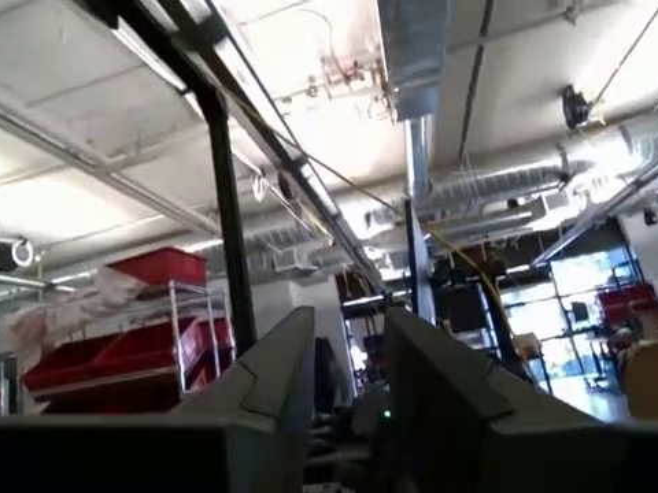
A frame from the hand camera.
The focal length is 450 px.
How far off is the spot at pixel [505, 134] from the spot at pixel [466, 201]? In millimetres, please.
Estimated: 644 millimetres.
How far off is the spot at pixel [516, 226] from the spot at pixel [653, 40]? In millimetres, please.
Estimated: 1820 millimetres.
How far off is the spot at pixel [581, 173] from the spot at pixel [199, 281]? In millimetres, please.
Estimated: 3320 millimetres.
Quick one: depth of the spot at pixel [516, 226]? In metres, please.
Approximately 4.308 metres.
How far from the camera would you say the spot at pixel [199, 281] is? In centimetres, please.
Approximately 216.0 centimetres.
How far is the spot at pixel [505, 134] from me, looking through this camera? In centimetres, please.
It's roughly 359.3 centimetres from the lens.
